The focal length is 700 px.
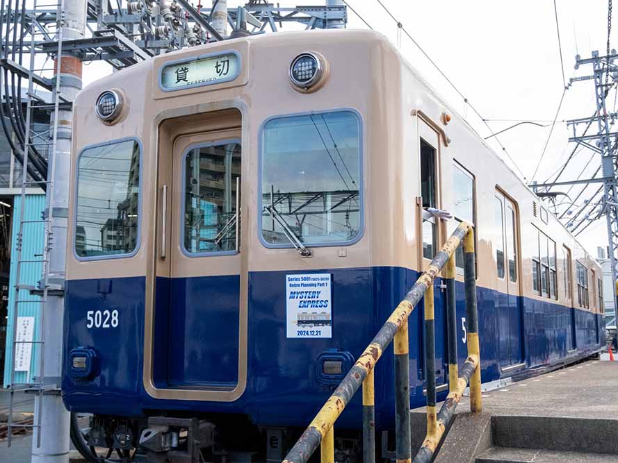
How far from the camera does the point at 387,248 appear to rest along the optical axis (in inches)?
163

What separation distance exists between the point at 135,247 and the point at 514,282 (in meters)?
4.21

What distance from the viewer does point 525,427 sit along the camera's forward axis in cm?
410

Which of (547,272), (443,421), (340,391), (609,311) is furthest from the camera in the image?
(609,311)

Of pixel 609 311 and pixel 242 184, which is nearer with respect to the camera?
pixel 242 184

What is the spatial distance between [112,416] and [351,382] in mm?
2647

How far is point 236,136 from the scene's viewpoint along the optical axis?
193 inches

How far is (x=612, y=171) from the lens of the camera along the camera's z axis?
23352mm

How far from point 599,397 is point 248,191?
126 inches

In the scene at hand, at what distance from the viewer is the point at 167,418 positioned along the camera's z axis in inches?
176

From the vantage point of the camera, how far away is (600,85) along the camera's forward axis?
78.3ft

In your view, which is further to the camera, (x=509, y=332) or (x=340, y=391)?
(x=509, y=332)

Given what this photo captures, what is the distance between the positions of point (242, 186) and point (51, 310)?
400 centimetres

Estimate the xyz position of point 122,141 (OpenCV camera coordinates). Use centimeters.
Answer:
(-137, -66, 518)

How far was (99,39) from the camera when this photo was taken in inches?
308

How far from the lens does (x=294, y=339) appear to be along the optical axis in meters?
4.26

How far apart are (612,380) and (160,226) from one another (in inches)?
210

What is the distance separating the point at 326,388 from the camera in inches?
161

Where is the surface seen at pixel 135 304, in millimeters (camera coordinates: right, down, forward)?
(-1197, 503, 4840)

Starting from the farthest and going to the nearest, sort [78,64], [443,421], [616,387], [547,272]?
[547,272], [78,64], [616,387], [443,421]

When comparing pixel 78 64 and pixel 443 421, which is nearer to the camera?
pixel 443 421

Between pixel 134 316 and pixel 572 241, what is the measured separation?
33.5 ft

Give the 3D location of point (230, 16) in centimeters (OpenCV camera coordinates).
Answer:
(-170, -466, 1518)
